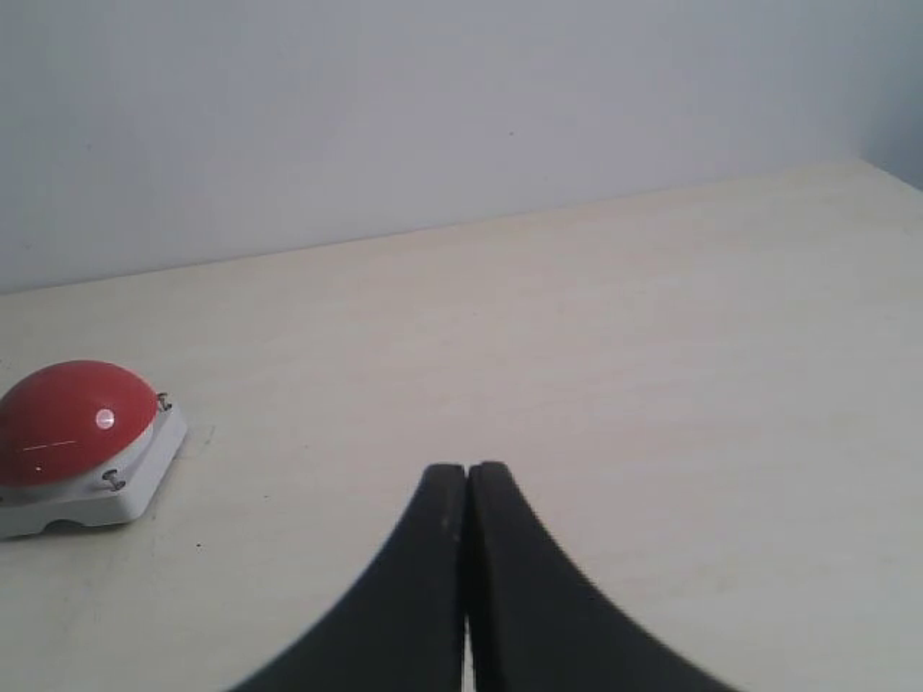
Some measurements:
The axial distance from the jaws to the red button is 24 cm.
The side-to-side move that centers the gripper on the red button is 20 cm left.
